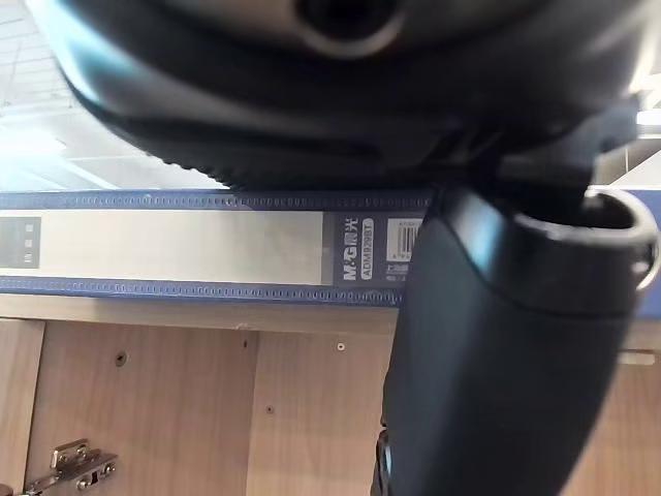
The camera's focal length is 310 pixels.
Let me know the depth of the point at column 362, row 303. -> 8.5 cm.
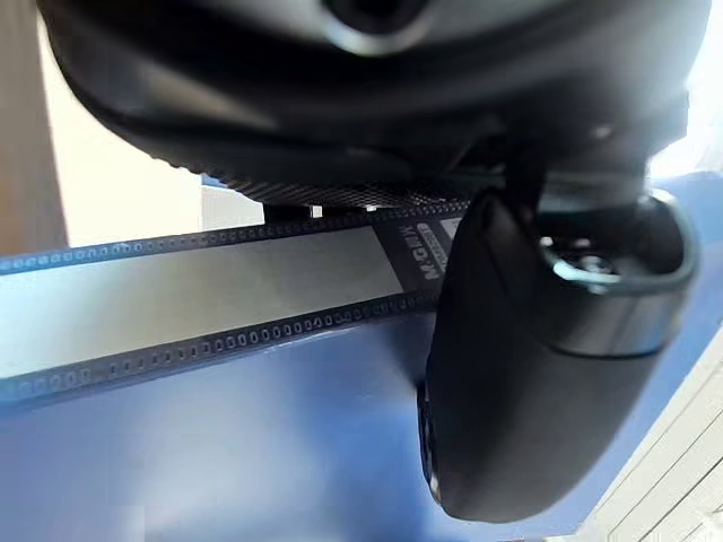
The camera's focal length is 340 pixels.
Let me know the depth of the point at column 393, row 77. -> 4.5 cm.
